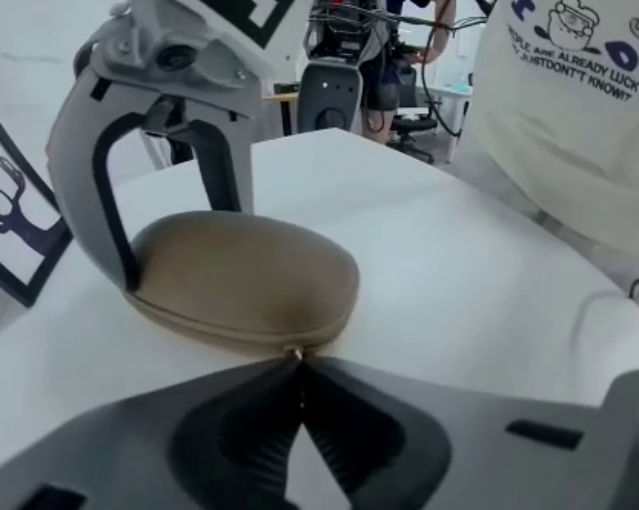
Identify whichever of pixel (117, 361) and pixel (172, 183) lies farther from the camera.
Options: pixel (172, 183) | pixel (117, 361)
pixel (172, 183)

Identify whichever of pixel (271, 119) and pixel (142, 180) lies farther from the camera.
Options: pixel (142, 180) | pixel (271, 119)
pixel (271, 119)

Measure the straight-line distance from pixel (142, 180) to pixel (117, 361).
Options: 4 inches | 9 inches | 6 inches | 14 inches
14 inches

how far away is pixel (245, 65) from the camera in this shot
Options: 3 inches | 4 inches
4 inches

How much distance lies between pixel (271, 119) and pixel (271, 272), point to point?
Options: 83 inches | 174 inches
83 inches

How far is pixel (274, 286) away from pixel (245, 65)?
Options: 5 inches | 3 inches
5 inches

